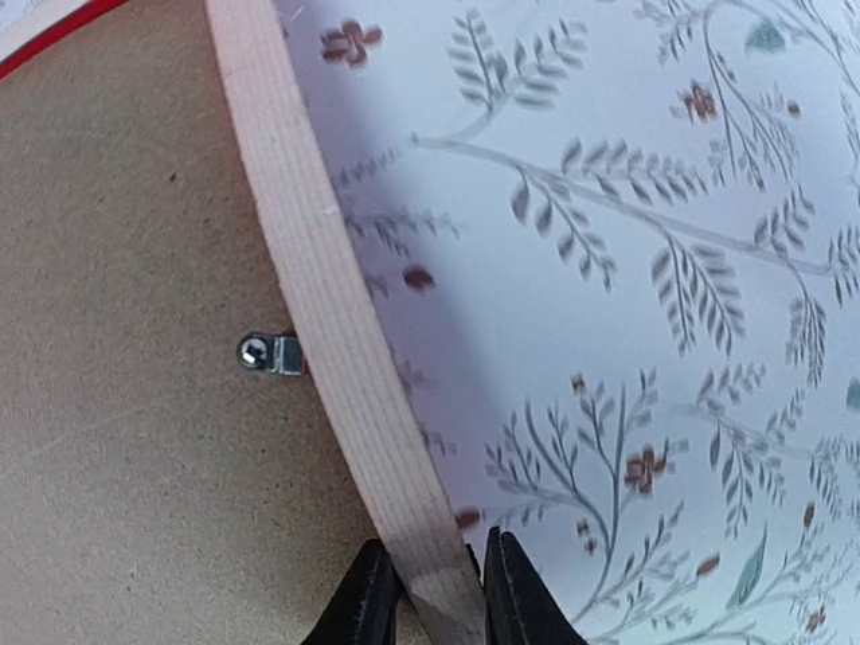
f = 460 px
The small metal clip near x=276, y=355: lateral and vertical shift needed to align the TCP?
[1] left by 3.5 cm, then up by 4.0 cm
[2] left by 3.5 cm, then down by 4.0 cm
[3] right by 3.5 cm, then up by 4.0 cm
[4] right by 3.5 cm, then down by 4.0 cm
1
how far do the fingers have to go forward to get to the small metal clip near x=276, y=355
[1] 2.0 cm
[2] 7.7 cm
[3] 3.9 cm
1
